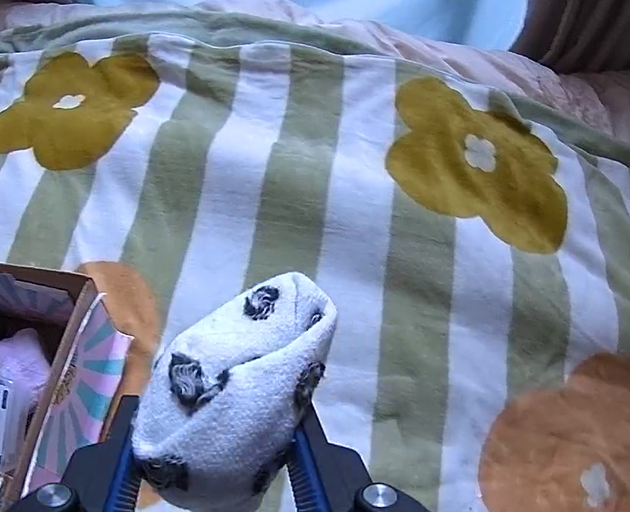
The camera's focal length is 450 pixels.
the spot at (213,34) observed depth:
62.2 cm
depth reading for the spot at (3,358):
32.8 cm
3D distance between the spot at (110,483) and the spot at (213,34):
68.1 cm
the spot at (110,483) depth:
7.2 cm
